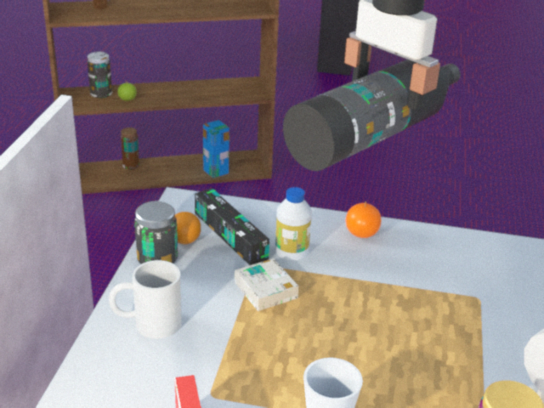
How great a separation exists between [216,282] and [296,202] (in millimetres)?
185

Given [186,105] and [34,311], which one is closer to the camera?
[34,311]

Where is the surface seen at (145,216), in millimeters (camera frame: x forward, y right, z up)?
(1308, -203, -20)

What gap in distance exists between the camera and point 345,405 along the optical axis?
1015 millimetres

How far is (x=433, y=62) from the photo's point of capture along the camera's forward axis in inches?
40.66

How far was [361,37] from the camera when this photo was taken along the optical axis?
1.08 metres

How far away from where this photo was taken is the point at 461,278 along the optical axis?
4.467 feet

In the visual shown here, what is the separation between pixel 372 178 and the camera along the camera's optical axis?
9.956 feet

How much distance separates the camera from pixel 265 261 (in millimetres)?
1338

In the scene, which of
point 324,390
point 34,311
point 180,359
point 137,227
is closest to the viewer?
point 324,390

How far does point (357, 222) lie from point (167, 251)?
33.4cm

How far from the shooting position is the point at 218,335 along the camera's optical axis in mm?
1221

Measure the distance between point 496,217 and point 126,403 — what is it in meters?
2.02

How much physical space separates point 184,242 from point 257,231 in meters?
0.13

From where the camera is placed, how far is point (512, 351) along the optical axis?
1215mm

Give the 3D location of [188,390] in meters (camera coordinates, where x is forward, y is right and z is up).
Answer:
(1.019, -0.105, -0.233)

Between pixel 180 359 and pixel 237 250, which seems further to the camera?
pixel 237 250
